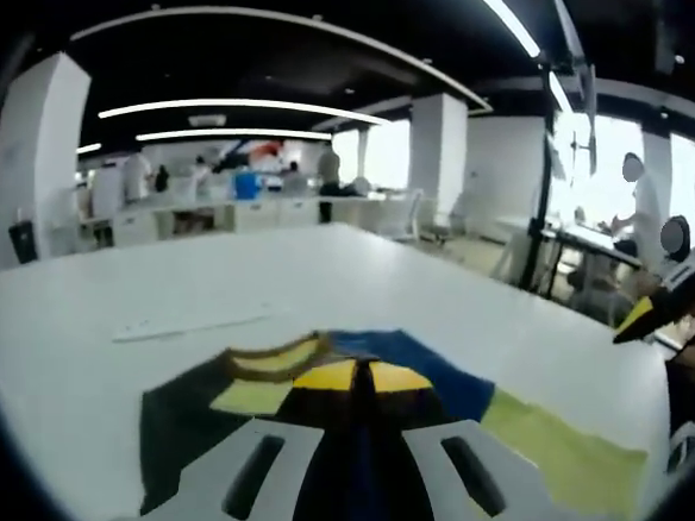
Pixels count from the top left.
Which is further off, the surface at (177, 420) or the surface at (484, 187)?
the surface at (484, 187)
Is it the surface at (458, 180) or the surface at (565, 242) that's farther from the camera?
the surface at (458, 180)
Distance of the surface at (201, 187) from camera < 3 feet?
no
